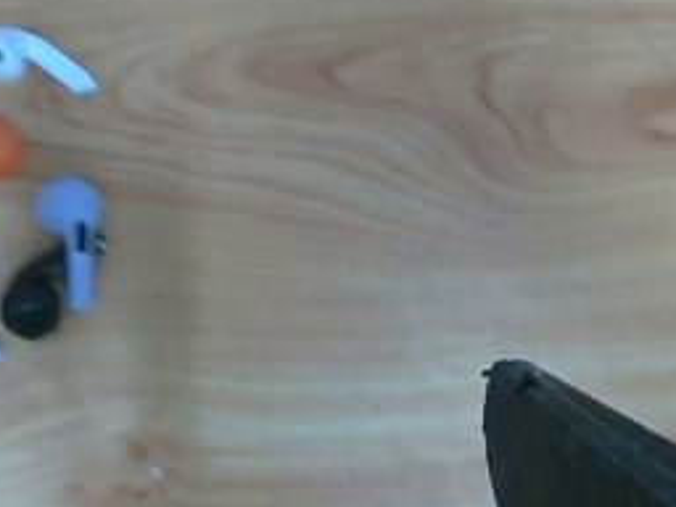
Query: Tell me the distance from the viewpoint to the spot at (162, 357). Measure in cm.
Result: about 26.2 centimetres
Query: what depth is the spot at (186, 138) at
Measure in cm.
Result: about 26.2 centimetres
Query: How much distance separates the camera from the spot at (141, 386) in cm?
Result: about 26.1 centimetres
